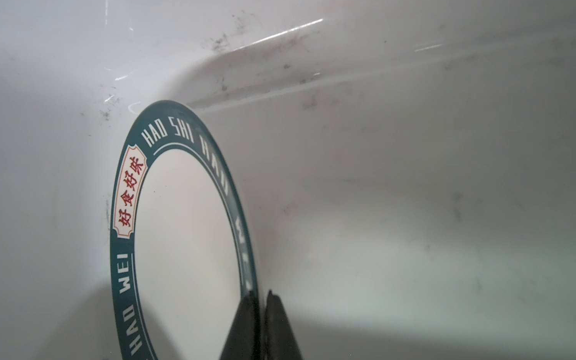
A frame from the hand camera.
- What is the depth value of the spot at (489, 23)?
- approx. 12.4 centimetres
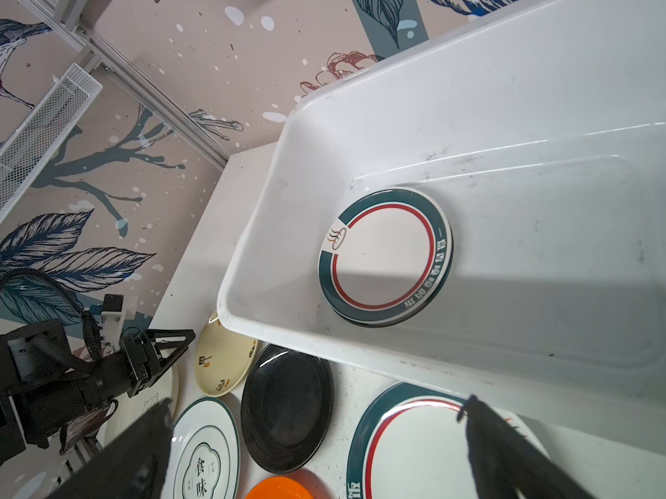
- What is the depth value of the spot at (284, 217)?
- approx. 38.6 centimetres
